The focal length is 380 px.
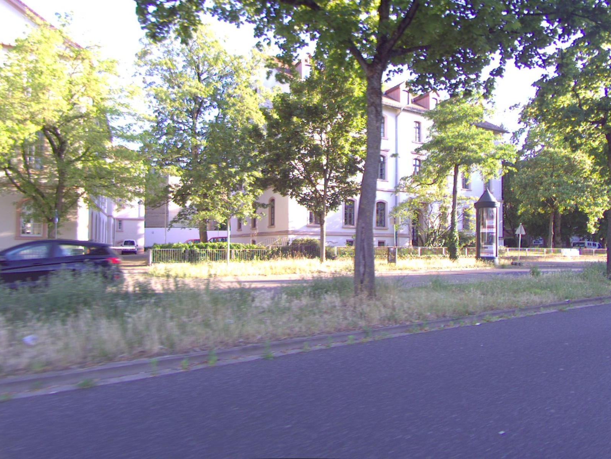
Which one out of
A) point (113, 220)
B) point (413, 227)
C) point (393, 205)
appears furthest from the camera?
point (113, 220)

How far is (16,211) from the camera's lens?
21712 mm

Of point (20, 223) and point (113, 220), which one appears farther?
point (113, 220)

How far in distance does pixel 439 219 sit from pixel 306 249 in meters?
12.9

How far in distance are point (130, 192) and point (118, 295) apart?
15.2 m

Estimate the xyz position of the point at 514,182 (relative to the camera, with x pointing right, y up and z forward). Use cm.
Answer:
(2102, 454, 3828)

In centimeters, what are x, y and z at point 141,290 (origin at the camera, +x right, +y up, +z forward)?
(-271, -96, 616)

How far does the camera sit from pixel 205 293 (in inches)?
236

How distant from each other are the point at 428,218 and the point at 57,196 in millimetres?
26461

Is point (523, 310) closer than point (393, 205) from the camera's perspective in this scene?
Yes

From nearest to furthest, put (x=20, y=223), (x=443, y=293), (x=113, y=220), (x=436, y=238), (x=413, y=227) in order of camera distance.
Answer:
(x=443, y=293)
(x=20, y=223)
(x=436, y=238)
(x=413, y=227)
(x=113, y=220)

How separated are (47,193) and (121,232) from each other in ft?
106

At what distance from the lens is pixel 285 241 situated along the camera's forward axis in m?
26.6

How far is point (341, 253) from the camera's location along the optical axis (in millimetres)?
27250

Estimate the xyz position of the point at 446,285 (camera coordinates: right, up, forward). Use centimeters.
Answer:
(360, -137, 967)

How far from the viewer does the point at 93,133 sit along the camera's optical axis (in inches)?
699

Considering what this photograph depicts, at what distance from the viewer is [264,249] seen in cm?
2512

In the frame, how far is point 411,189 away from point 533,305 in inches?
887

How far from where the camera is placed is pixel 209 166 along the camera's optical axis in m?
16.4

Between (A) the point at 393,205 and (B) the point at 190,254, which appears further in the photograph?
(A) the point at 393,205

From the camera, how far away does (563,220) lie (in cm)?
4676

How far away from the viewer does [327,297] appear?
704 centimetres

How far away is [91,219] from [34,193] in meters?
12.1
